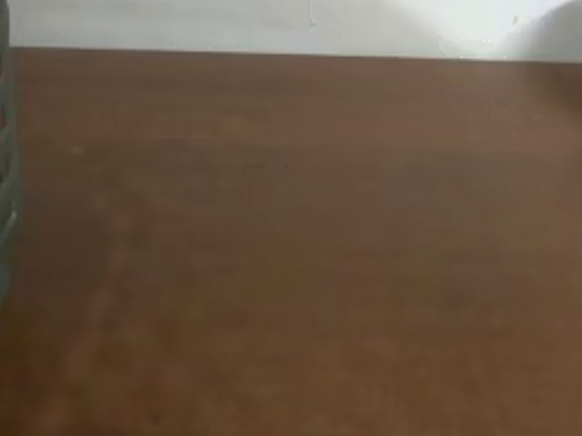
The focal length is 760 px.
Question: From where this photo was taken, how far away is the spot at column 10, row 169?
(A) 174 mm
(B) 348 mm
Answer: B

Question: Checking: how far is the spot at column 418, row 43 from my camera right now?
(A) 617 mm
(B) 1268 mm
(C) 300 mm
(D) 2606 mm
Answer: A

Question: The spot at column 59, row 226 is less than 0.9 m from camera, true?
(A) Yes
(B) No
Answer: A

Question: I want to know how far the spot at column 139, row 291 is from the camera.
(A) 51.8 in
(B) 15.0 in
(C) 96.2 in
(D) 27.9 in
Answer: B

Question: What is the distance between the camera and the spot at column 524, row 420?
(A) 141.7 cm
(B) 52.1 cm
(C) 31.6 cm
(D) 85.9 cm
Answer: C

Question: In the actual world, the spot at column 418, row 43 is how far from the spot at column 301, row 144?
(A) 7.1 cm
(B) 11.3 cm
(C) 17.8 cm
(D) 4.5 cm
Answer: C

